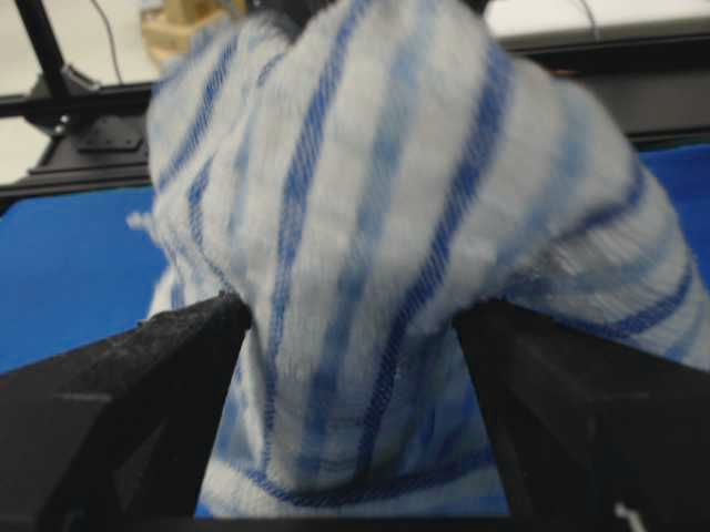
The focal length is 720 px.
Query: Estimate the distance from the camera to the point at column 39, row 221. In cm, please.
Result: Approximately 59.3 cm
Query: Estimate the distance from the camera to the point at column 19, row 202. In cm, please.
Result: Approximately 61.7 cm
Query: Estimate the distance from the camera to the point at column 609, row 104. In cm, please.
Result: Approximately 63.8 cm
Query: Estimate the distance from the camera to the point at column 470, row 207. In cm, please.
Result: Approximately 10.7 cm
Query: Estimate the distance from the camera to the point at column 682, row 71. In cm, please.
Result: Approximately 67.1 cm
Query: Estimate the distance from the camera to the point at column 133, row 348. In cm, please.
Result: Approximately 10.5 cm
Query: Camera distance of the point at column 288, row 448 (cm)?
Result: Approximately 13.9 cm
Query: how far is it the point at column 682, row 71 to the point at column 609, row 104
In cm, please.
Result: Approximately 9.5 cm
